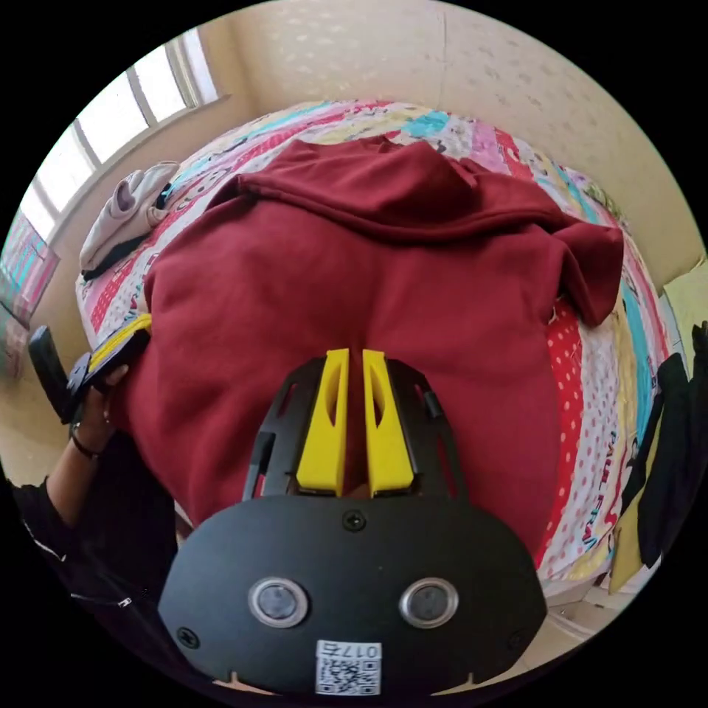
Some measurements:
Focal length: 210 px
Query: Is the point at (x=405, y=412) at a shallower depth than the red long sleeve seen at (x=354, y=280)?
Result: Yes
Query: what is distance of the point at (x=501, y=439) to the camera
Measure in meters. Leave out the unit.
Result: 0.117
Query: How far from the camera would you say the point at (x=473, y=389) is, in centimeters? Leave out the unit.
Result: 13.4
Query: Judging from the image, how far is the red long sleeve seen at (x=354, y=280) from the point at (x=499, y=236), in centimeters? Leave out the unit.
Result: 17.1
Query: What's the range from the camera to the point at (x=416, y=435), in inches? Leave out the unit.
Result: 2.9
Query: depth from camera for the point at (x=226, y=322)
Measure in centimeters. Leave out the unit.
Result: 14.9
